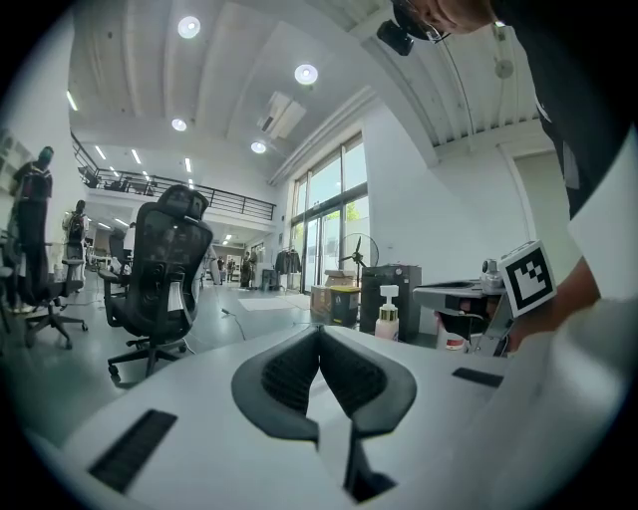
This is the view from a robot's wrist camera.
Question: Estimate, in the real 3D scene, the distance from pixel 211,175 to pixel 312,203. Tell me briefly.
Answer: 4.44 meters

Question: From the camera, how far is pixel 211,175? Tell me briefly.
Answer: 5.11 meters from the camera.

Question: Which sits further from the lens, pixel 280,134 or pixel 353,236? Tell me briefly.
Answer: Pixel 280,134, I'd say.

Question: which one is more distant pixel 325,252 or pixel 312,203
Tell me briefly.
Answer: Pixel 312,203 is farther.

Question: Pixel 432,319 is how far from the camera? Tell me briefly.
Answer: The depth is 1.64 meters.

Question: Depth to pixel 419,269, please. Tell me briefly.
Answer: Roughly 1.65 meters.

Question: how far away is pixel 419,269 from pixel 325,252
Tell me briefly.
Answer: It comes to 3.04 meters.

